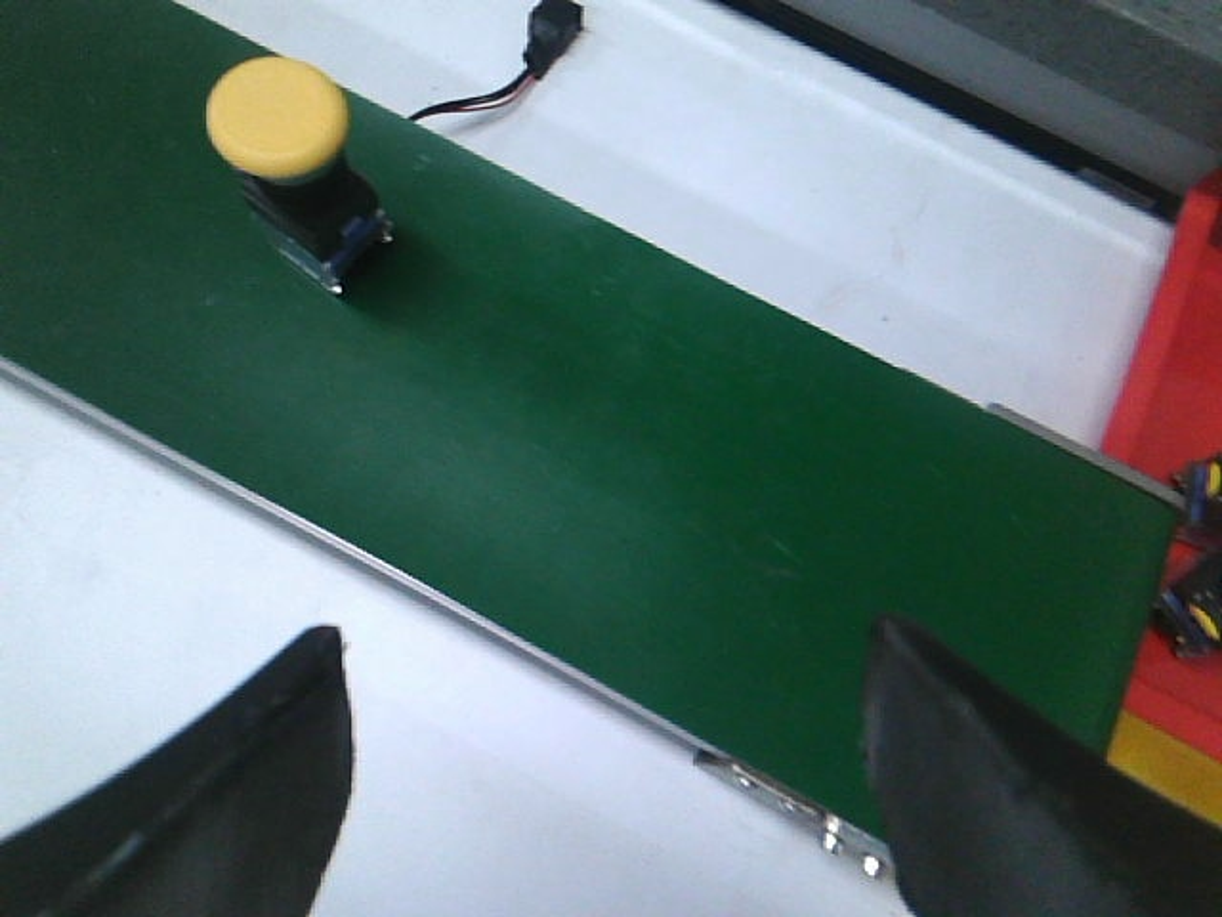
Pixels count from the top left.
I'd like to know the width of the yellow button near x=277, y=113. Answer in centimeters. I'd put it at 3.7 cm.
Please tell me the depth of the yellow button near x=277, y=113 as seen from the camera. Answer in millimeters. Maybe 264 mm.
